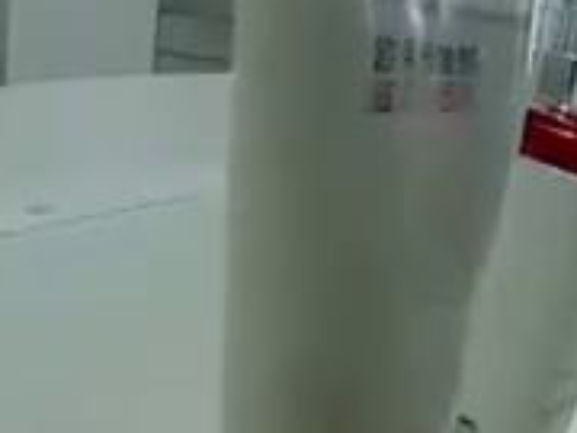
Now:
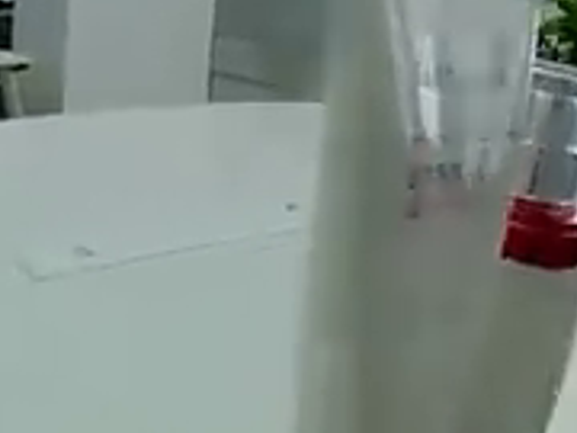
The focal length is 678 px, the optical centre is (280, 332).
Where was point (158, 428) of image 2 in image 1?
[124, 380]
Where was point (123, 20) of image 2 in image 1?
out of view
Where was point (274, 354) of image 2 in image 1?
hidden
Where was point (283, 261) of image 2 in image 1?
hidden
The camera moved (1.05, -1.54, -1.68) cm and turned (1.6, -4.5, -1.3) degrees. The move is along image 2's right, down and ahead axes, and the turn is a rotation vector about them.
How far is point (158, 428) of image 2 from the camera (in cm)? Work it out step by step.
Same point in image 1: (124, 380)
Lens distortion: small
Corrected for the turn = (124, 380) rotated by (-1.6, 4.5, 1.3) degrees = (178, 395)
Parallax in y = 395 - 428 = -33 px
Pixels from centre = 395 - 332 = 63 px
Depth = (focal length · move down - pixels from centre · move ahead) / parallax = (678 · (-1.54) - 63 · (-1.68)) / (-33) = (-1044.12 - (-105.84)) / (-33) = -938.28 / (-33) = 28.4 cm
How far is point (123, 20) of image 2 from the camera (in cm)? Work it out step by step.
Same point in image 1: out of view, so can't triangulate
Estimated depth ≈ 236.0 cm
